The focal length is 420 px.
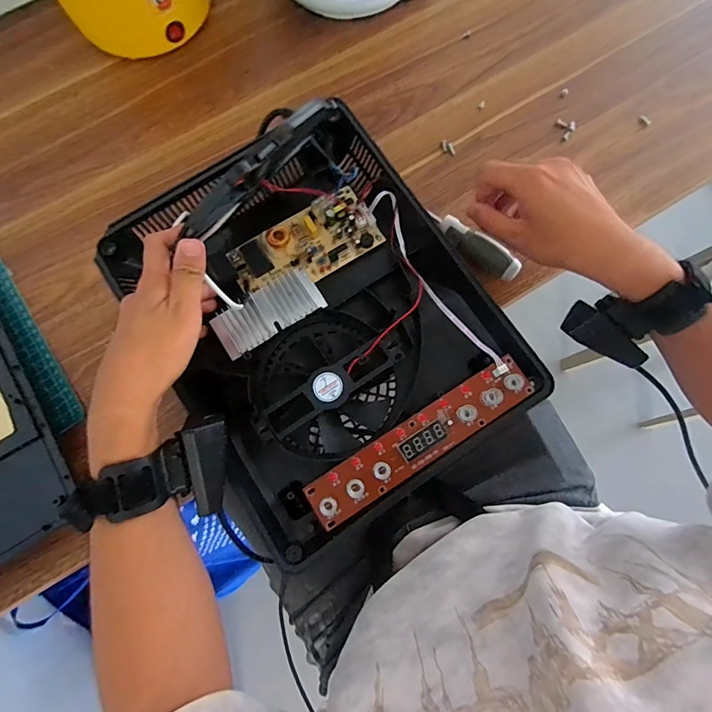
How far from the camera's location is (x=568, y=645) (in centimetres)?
23.2

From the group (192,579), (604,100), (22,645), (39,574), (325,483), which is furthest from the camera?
(22,645)

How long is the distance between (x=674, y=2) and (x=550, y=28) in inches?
6.04

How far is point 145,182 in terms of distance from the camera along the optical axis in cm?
46.3

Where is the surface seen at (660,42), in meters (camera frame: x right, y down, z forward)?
(0.347, -0.358, 0.482)

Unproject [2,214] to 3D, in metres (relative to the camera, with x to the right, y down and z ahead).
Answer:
(-0.362, -0.145, 0.433)

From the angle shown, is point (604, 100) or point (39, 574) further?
point (604, 100)

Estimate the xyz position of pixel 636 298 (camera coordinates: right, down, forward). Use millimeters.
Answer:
(209, -43, 314)

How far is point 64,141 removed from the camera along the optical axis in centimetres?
46.9

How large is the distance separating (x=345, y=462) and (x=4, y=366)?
1.076 feet

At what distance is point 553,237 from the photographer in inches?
12.89

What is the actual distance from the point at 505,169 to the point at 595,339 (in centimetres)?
15.7

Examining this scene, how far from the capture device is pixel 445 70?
483 mm

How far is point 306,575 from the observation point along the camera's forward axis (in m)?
0.522

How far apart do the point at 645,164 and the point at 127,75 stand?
0.583m

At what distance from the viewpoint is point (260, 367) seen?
392mm

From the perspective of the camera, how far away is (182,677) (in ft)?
0.873

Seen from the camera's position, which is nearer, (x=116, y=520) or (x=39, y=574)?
(x=116, y=520)

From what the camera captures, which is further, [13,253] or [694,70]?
[694,70]

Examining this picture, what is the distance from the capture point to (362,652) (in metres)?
0.325

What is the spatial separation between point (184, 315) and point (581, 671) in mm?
313

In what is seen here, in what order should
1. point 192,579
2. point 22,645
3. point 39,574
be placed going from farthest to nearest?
1. point 22,645
2. point 39,574
3. point 192,579

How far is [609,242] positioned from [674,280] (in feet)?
0.170
